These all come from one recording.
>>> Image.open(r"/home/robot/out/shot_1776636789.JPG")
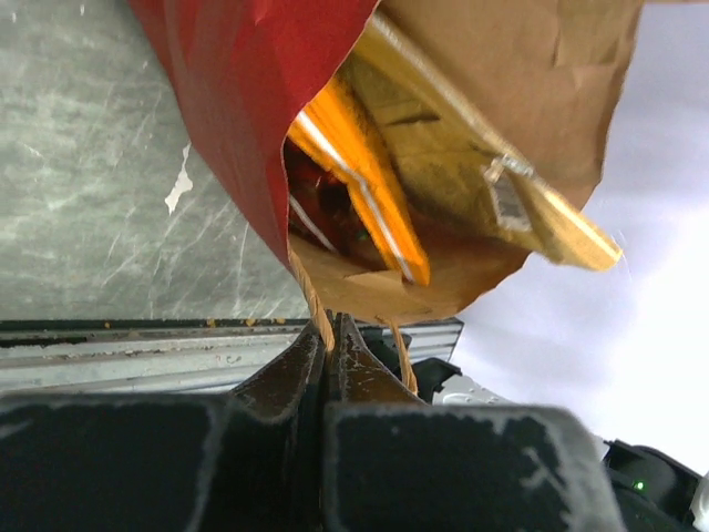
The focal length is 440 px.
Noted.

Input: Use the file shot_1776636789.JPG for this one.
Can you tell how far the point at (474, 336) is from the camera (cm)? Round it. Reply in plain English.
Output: Looking through the camera, the point at (474, 336) is about 87 cm away.
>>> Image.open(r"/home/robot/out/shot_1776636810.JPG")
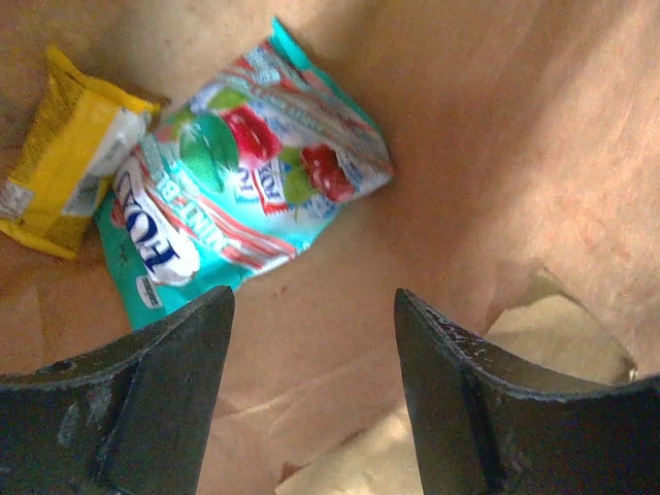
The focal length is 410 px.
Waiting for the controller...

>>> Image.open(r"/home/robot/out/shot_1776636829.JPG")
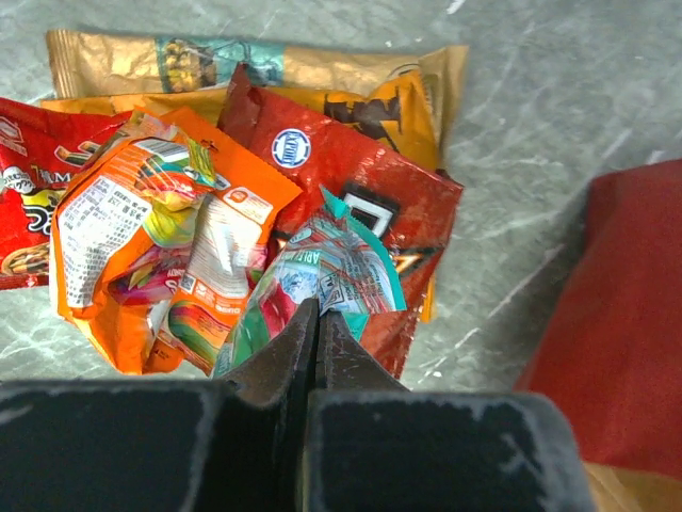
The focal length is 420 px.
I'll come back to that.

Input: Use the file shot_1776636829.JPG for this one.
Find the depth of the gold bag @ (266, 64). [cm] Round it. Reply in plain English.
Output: Along the camera's viewing axis, the gold bag @ (266, 64) is 29 cm out.
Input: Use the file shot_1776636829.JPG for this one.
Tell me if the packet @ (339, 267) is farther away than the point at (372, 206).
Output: No
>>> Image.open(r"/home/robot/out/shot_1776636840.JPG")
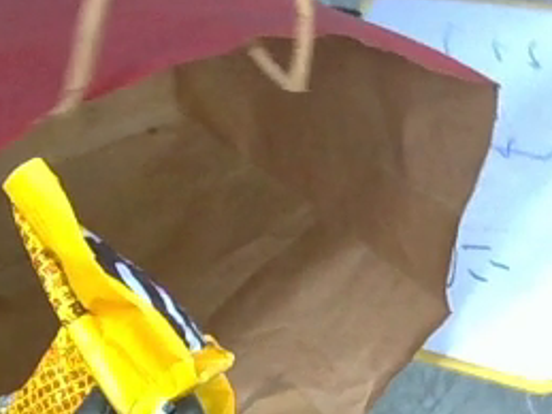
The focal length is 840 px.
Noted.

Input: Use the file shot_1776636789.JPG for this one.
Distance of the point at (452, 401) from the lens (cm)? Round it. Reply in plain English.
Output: Relative to the camera, the point at (452, 401) sits at a depth of 55 cm.
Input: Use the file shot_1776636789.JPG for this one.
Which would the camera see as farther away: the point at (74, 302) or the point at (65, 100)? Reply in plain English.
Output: Between the point at (65, 100) and the point at (74, 302), the one that lies farther from the camera is the point at (74, 302).
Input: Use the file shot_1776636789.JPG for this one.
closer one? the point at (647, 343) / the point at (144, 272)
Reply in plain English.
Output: Measured from the camera, the closer of the point at (647, 343) and the point at (144, 272) is the point at (144, 272).
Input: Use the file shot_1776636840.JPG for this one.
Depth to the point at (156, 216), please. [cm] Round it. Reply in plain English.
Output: The camera is separated from the point at (156, 216) by 54 cm.
